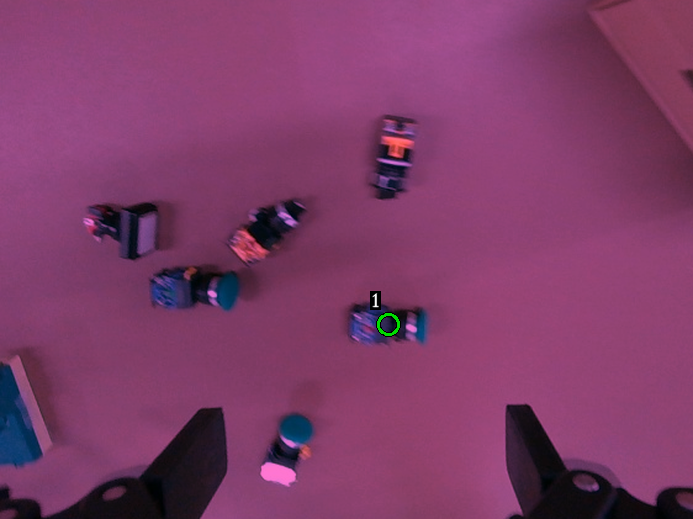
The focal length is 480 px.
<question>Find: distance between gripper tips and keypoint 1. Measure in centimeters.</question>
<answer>32.8 cm</answer>
